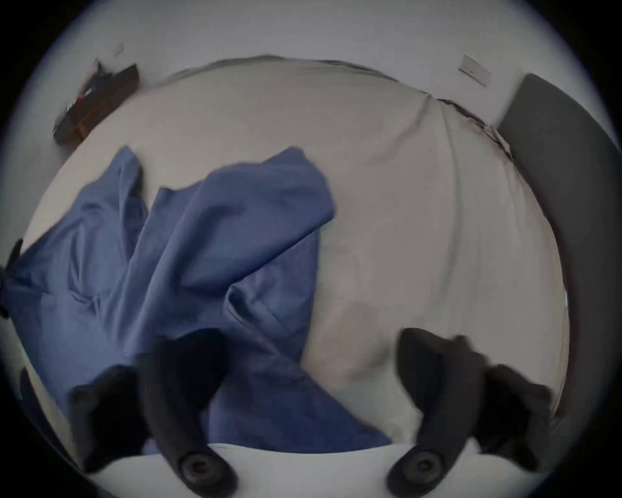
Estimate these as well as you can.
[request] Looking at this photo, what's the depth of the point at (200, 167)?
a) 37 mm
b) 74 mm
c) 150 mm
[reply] c
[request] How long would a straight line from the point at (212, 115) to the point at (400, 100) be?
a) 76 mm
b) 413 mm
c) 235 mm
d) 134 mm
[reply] b
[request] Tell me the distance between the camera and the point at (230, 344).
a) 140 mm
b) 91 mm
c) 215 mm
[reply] b
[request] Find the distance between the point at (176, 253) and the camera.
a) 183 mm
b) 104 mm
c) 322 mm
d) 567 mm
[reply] b
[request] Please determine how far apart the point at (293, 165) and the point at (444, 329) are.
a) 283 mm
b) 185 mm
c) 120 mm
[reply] b
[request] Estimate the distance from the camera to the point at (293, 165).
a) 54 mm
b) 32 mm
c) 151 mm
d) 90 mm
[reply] c
